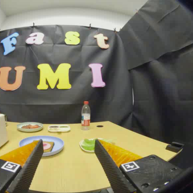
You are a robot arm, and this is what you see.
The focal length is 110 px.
> which one closer to camera, the spot at (x=23, y=94) or the crinkly green leafy greens at (x=89, y=144)?
The crinkly green leafy greens at (x=89, y=144)
> What depth would a depth sensor at the camera report for the spot at (x=147, y=158)?
3.0 in
> What's the range from the camera to the spot at (x=81, y=81)?
43.5 in
